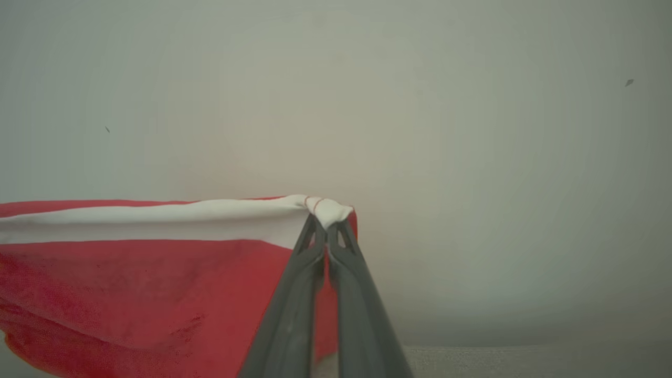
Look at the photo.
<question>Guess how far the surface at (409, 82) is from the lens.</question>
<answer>240 millimeters</answer>
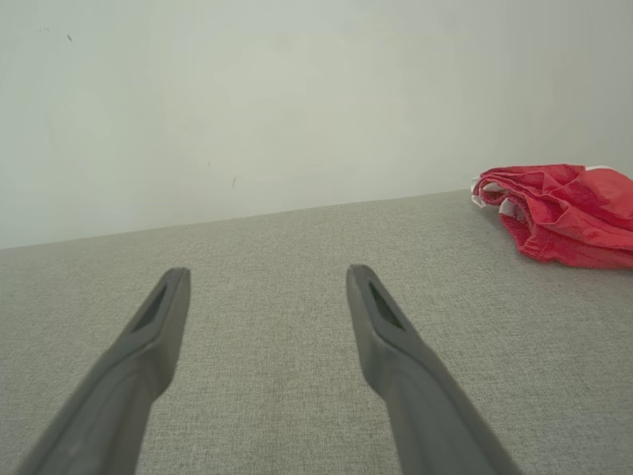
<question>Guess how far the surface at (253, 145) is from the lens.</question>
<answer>602 millimeters</answer>
